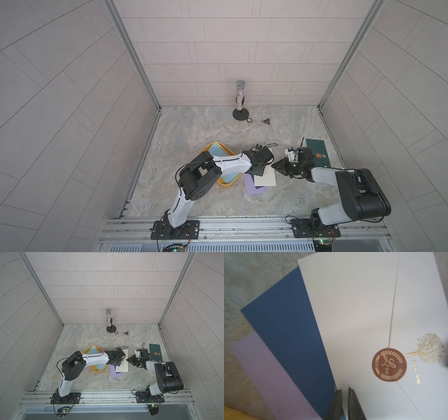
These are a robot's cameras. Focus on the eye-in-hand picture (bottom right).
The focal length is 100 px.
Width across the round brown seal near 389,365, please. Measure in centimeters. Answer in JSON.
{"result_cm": 3.3}
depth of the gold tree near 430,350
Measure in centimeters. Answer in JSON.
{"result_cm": 9.3}
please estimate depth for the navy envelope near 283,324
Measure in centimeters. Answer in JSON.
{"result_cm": 8.7}
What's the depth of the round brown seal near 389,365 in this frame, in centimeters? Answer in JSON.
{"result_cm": 9.3}
